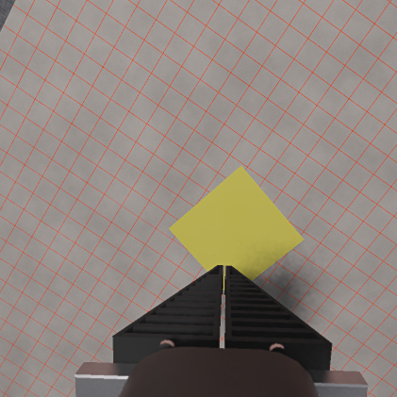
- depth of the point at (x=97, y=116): 26.6 cm
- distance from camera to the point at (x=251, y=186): 24.4 cm
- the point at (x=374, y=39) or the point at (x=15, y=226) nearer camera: the point at (x=374, y=39)
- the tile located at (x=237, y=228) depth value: 25.1 cm
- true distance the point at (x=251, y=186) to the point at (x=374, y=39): 18.2 cm
